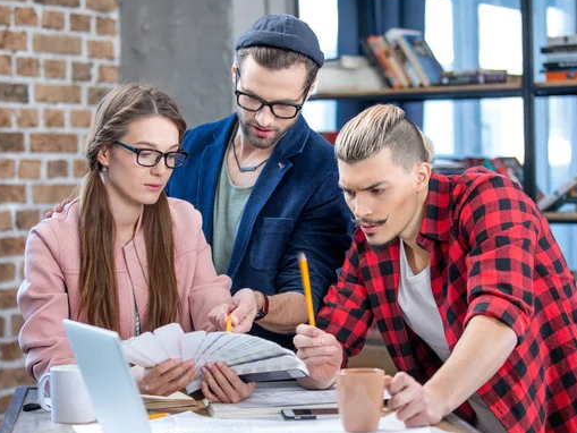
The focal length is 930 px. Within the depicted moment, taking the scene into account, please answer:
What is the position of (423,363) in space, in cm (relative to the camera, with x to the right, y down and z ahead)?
(29, 31, 198)

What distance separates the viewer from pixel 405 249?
6.47ft

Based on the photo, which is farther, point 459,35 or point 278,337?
point 459,35

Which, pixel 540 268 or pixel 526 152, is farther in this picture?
pixel 526 152

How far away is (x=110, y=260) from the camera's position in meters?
2.01

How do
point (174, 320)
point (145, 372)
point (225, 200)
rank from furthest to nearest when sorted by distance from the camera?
point (225, 200), point (174, 320), point (145, 372)

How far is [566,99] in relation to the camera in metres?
3.92

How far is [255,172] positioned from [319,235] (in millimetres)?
231

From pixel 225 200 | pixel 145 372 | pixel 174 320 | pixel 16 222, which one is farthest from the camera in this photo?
pixel 16 222

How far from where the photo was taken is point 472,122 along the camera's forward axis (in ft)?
13.9

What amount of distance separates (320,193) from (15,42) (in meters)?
1.54

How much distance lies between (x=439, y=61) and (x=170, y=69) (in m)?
1.18

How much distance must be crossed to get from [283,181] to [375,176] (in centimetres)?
64

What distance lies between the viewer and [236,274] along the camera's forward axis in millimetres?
2372

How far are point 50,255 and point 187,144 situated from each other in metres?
0.66

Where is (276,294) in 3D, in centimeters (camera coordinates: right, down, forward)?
(-3, 20, 236)

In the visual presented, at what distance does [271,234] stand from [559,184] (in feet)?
6.63

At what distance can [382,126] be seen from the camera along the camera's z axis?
1.80 meters

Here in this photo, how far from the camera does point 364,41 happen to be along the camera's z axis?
3.99 m

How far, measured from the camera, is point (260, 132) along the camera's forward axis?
88.1 inches

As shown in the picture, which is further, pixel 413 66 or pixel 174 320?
pixel 413 66

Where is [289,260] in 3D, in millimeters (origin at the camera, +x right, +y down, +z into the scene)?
(3, 111, 2370)

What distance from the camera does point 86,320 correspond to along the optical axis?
6.40 ft
